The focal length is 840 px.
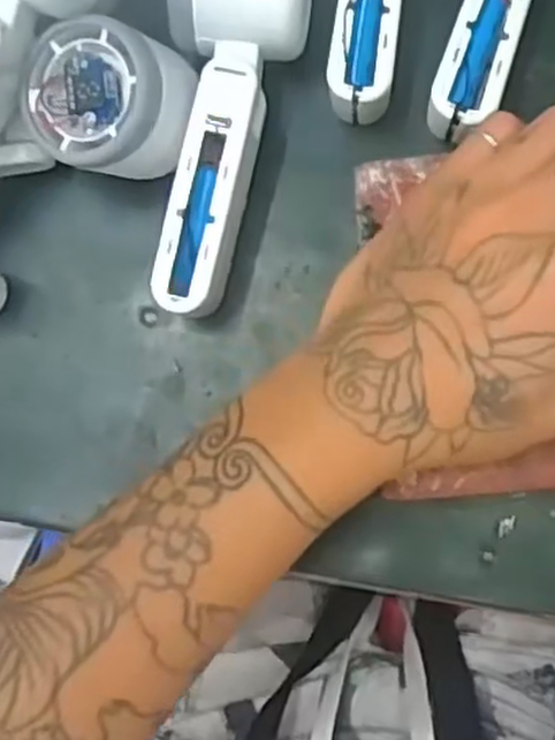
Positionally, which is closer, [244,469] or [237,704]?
[244,469]

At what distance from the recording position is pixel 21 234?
14.26 inches

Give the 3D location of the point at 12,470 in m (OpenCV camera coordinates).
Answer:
(-0.113, 0.042, 0.374)

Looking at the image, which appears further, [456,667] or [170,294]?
[456,667]

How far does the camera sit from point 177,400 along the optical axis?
366 millimetres

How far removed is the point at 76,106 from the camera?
32.0 centimetres

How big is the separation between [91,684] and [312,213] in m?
0.20

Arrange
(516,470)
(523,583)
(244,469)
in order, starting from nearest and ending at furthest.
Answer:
(244,469) → (516,470) → (523,583)

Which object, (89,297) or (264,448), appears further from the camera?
(89,297)

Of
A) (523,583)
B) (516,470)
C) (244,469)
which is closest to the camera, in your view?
(244,469)

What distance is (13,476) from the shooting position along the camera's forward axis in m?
0.37

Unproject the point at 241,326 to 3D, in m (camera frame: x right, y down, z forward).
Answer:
(-0.015, -0.020, 0.365)

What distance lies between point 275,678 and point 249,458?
274 mm

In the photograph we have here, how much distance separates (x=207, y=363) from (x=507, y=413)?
0.14 metres

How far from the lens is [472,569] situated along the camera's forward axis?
0.35m

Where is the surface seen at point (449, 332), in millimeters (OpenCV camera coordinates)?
(54, -12, 258)

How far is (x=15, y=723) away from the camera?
11.18 inches

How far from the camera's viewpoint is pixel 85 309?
372mm

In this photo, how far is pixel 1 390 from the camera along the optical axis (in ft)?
1.24

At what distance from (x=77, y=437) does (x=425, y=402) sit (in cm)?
17.0

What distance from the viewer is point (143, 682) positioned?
0.29 meters

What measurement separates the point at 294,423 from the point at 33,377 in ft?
0.48

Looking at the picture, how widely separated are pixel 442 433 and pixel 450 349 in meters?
0.03
